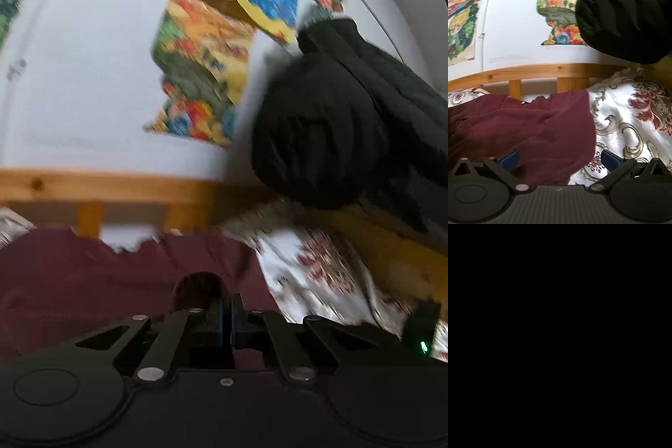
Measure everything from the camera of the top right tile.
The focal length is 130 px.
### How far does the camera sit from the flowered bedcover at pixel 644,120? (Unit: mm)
214 millimeters.

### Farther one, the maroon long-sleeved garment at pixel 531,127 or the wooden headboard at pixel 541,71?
The wooden headboard.

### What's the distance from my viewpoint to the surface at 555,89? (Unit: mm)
496 millimeters.

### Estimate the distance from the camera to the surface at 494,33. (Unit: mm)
473 millimeters.

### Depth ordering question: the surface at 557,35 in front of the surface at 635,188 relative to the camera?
No.

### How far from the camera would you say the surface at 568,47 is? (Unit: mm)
494 millimeters.

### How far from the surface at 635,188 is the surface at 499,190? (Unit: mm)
66 millimeters.

